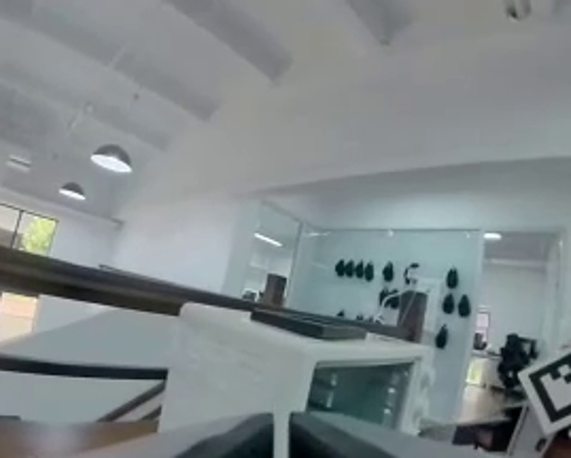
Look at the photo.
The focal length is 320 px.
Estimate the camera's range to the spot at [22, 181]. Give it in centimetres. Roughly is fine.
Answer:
approximately 472 cm
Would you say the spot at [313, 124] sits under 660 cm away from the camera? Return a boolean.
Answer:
true
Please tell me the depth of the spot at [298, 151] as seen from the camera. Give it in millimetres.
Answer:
approximately 3212 mm
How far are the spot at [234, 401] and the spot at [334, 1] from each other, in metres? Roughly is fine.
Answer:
approximately 3.05 m
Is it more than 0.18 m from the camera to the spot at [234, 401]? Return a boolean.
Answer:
true
